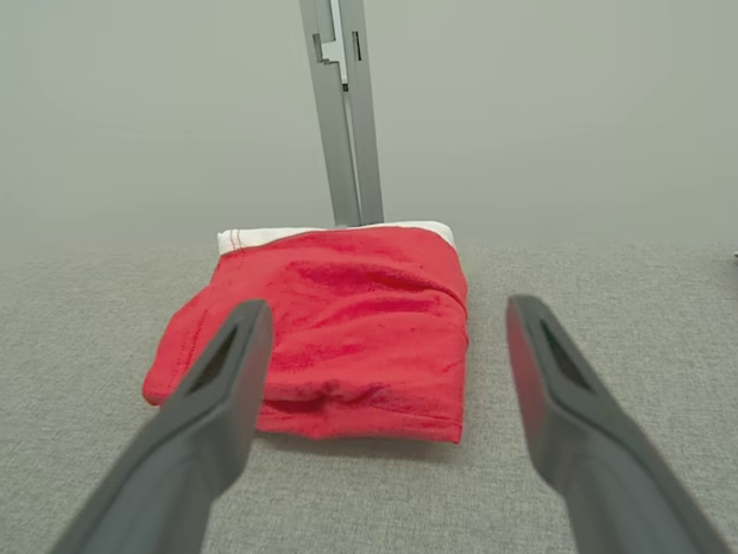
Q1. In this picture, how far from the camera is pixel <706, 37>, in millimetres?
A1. 651 mm.

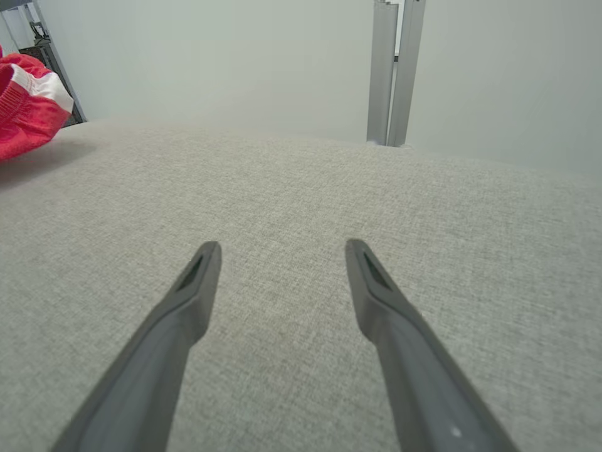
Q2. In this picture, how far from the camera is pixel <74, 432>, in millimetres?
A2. 48 mm.

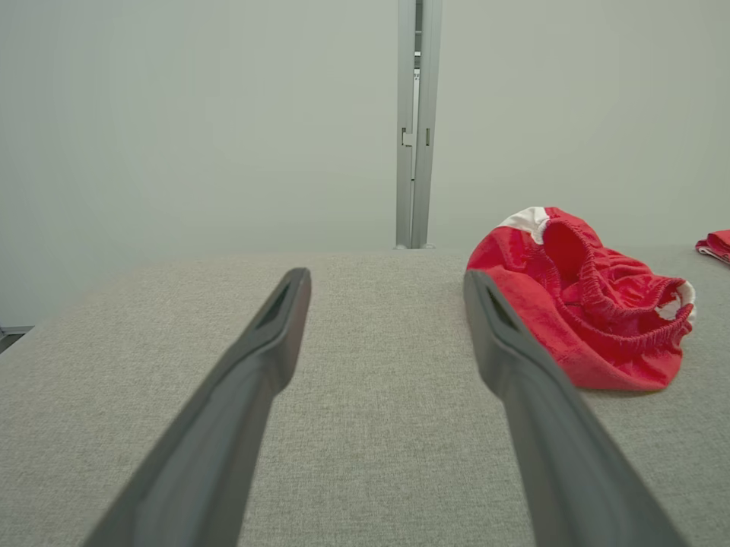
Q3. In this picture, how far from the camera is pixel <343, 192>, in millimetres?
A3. 813 mm.

